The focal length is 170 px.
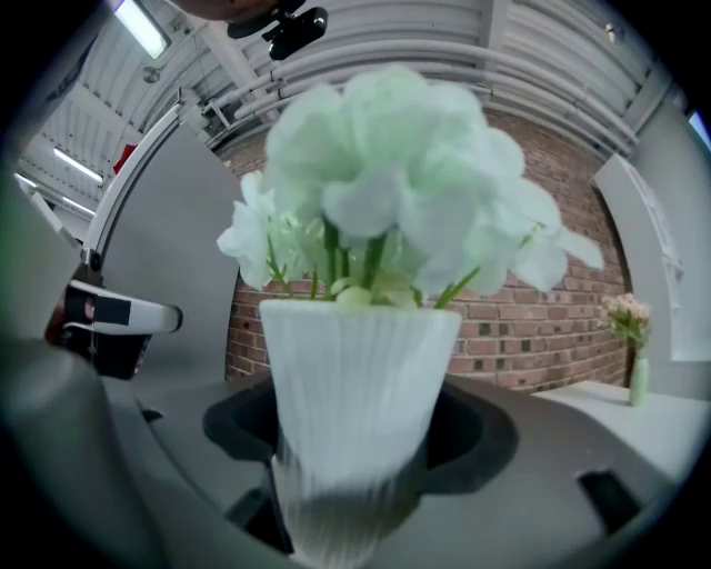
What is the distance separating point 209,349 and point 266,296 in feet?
1.014

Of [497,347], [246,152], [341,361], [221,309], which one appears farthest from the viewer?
[246,152]

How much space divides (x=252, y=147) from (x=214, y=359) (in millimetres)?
1518

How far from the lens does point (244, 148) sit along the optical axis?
103.8 centimetres

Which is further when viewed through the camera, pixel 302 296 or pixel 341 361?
pixel 302 296

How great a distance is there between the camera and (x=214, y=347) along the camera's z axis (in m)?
0.514

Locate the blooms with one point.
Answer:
(389, 183)

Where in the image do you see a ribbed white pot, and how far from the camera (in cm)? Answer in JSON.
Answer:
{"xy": [358, 389], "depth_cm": 4.8}

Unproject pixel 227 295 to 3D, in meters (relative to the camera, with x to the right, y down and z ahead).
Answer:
(-0.516, 0.040, 0.574)

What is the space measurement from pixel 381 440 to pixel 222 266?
0.734 metres

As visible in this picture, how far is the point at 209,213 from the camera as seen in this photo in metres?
0.457

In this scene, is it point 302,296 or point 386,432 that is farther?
point 302,296

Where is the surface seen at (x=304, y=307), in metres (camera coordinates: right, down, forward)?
(-0.015, 0.006, 0.047)

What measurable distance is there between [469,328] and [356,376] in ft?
1.892

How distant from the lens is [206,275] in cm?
47.9

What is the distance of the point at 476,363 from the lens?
44.6 centimetres

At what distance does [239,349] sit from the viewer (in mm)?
627

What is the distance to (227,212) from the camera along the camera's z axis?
1.735 feet

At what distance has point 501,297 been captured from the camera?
47.2 cm
